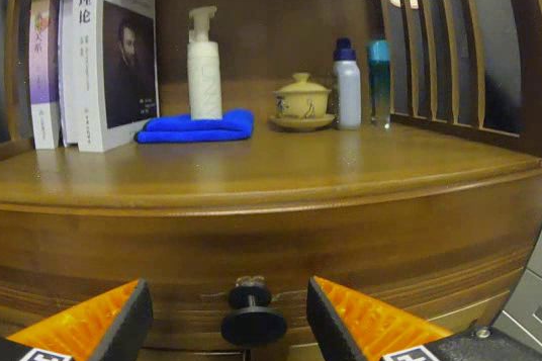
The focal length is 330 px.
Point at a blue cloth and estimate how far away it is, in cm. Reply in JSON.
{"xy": [195, 126], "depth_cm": 37.9}
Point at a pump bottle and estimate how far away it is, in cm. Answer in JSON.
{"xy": [204, 66], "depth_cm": 41.8}
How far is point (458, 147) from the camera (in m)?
0.271
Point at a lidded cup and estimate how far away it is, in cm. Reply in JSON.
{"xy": [301, 101], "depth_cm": 40.6}
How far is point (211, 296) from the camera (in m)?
0.191
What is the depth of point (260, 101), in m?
0.529
